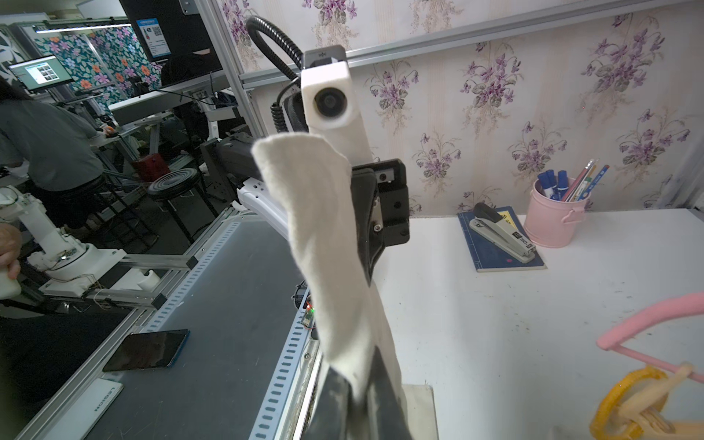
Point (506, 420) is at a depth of 340 millimeters.
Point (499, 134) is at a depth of 598 millimeters.
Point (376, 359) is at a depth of 76 millimeters.
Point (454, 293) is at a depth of 499 millimeters.
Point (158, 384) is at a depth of 465 millimeters.
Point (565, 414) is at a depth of 334 millimeters.
